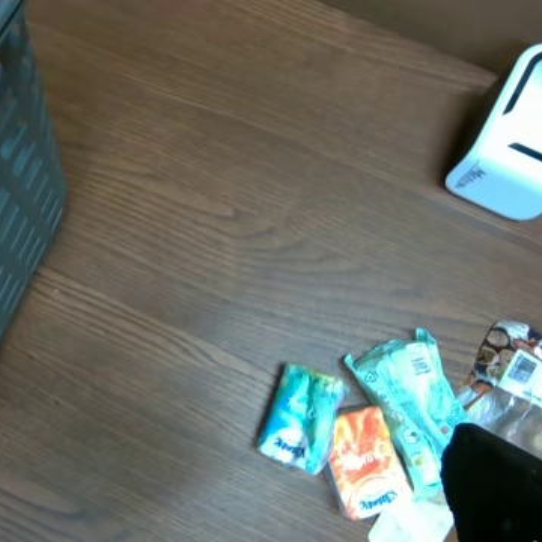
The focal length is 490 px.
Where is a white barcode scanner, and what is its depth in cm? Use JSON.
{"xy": [515, 173], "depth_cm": 41.1}
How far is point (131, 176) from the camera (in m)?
0.46
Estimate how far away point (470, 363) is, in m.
0.43
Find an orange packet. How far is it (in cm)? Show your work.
Position in the image: (372, 487)
Edges: (331, 473), (394, 452)
Apparent size = √((394 - 331)² + (473 - 452)²) = 66 px
True size ≈ 5.1 cm
Depth = focal length · true size / apparent size = 490 · 5.1 / 66 = 37.9 cm
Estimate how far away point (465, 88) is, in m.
0.50
